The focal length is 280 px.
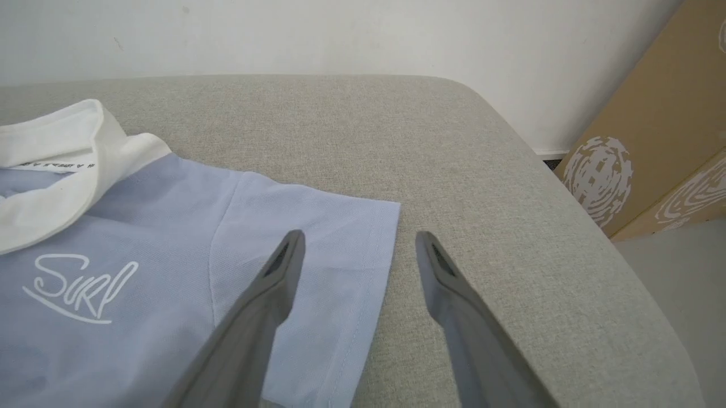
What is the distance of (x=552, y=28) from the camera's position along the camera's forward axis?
54.1cm

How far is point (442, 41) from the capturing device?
0.530 metres

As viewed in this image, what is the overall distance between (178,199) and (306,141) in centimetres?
12.2

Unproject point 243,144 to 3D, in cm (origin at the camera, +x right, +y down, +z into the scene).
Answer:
(-10.9, -5.4, 25.8)

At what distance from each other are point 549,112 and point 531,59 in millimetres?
183

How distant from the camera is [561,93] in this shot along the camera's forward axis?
664 millimetres

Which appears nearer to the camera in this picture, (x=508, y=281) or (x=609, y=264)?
(x=508, y=281)

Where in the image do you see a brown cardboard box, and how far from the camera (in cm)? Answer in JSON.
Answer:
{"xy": [653, 141], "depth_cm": 55.7}

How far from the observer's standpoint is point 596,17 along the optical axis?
1.758 feet

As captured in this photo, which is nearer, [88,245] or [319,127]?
[88,245]

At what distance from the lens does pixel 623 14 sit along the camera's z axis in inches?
21.14

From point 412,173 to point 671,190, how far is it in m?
0.641

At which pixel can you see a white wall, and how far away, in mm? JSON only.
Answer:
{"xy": [341, 34], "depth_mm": 492}

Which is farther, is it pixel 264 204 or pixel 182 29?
pixel 182 29

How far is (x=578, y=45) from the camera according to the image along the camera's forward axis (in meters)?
0.578

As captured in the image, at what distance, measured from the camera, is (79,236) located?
17.1cm

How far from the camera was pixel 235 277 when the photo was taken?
0.167m

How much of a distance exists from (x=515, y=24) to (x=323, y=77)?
0.414m

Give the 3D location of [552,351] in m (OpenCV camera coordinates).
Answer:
(0.125, 0.097, 0.179)
